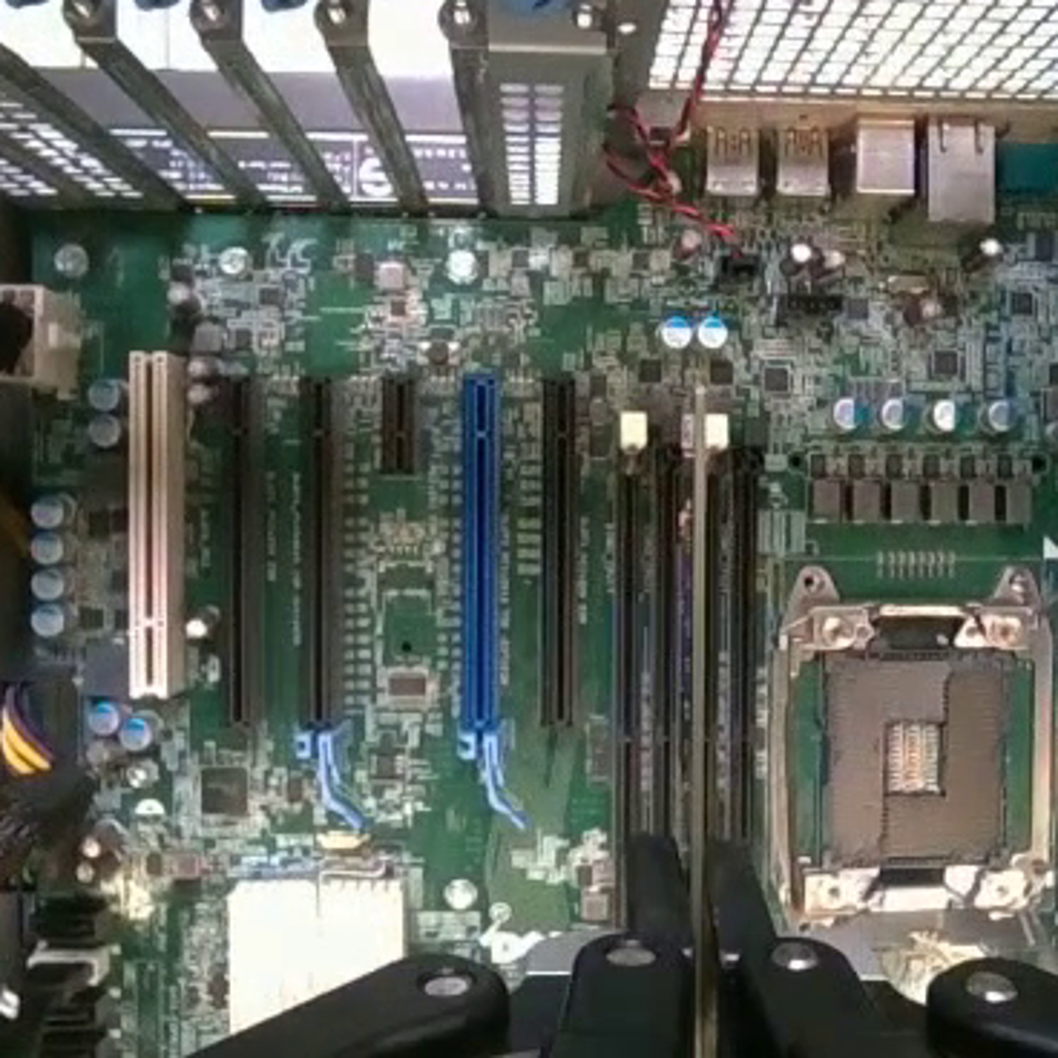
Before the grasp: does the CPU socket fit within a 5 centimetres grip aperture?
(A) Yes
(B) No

B

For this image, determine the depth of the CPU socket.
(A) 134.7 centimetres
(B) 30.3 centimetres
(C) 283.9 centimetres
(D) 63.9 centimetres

B

